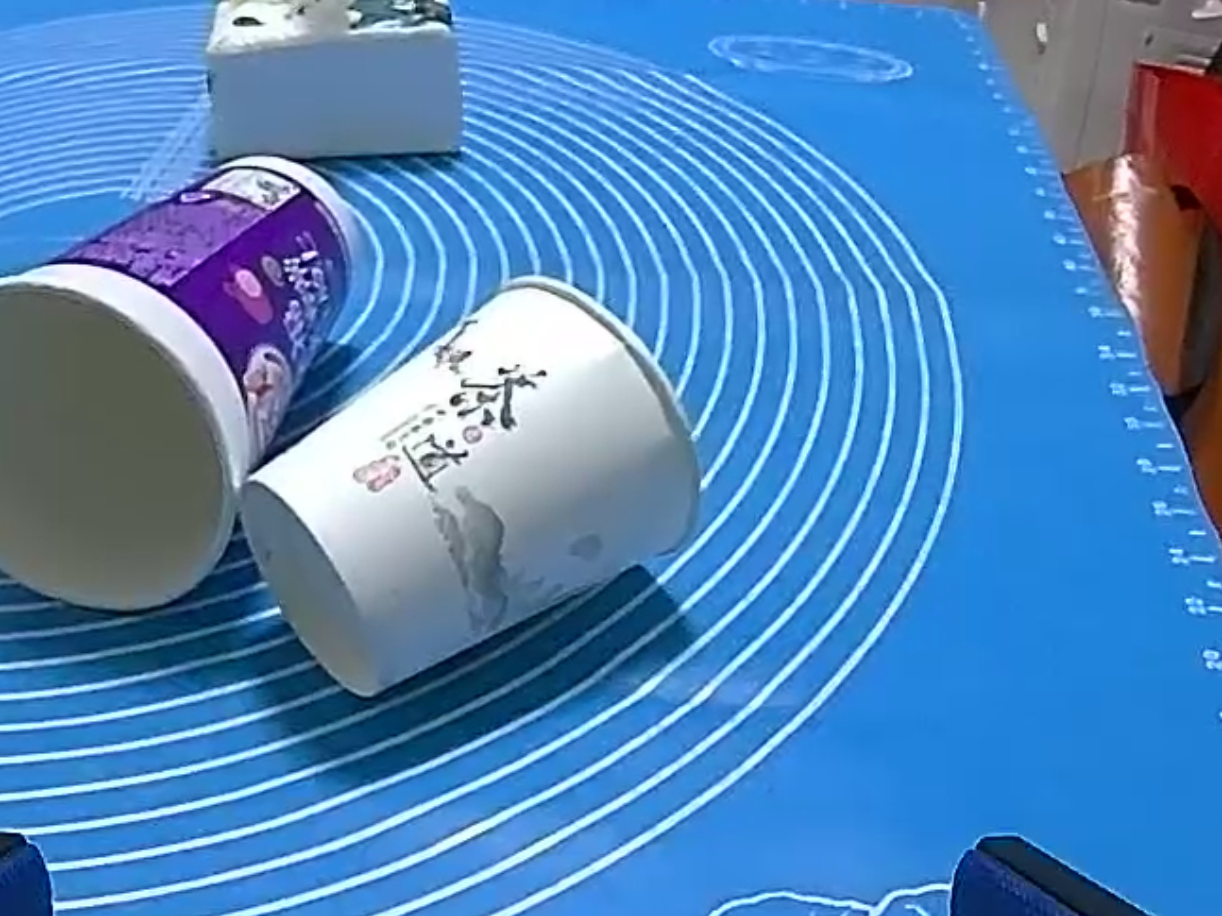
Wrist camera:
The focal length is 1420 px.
Camera-to-white tissue box range, in cm? Leave out the unit.
47.5
Camera-to-white ink-painted paper cup seen at (522, 461) range, in cm? Leave out the unit.
27.3
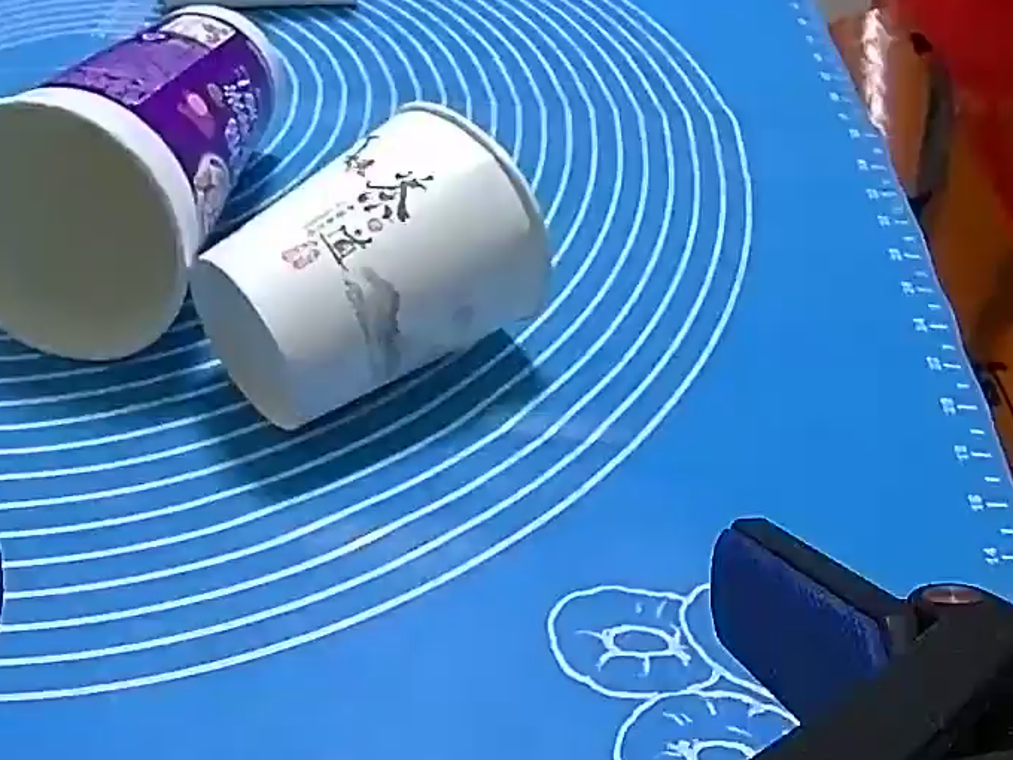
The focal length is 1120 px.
Camera-to-purple-printed paper cup seen at (75, 195) range, in cm? Leave out the unit.
28.6
Camera-to-white ink-painted paper cup seen at (414, 242) range, in cm? Leave out the unit.
27.6
